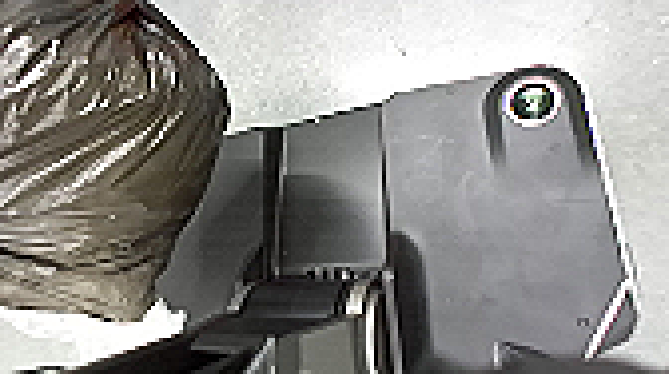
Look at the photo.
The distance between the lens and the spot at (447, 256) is 15.7 inches.
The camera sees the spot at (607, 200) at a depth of 14.0 inches.
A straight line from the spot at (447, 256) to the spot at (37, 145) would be 15.0 inches long.
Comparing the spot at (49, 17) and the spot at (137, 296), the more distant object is the spot at (137, 296).
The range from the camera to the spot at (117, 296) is 13.6 inches.
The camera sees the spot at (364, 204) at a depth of 19.5 inches.
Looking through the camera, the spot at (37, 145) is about 10.0 inches away.
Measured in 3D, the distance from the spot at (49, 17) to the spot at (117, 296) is 9.6 inches.
